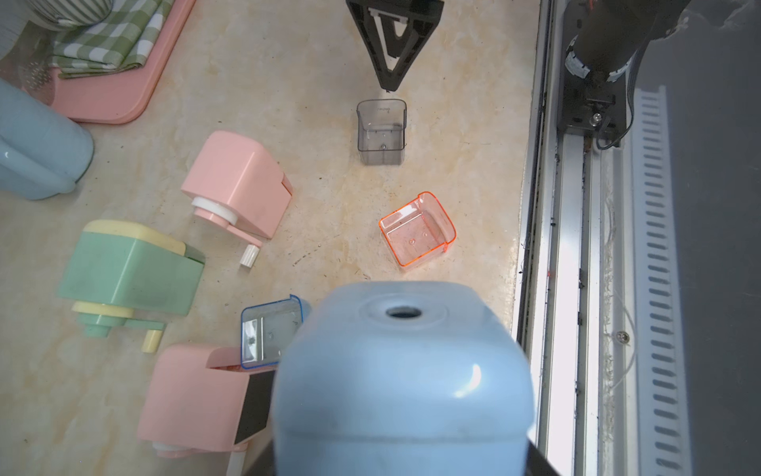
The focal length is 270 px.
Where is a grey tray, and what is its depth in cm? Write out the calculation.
Pixel: (381, 136)
Opposite edges: (357, 131), (405, 131)
Size in the image = 405 - 357 = 48 px
Actual size: about 5.6 cm
Distance from the camera = focal length * actual size / size in the image = 270 * 5.6 / 48 = 31.5 cm
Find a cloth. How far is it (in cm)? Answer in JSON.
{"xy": [102, 45], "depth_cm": 34.7}
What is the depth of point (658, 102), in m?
0.309
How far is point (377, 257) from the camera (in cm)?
26.7
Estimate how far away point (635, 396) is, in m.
0.219
